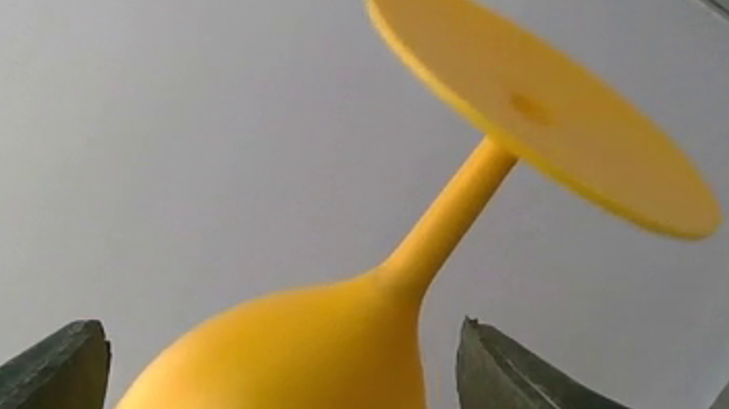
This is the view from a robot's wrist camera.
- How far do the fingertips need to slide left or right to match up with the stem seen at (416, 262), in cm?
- Best guess: 2.8 cm right.
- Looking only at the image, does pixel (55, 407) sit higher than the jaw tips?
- No.
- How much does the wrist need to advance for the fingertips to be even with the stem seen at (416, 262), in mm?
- Looks like 24 mm.
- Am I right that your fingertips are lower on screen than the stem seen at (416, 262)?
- Yes.
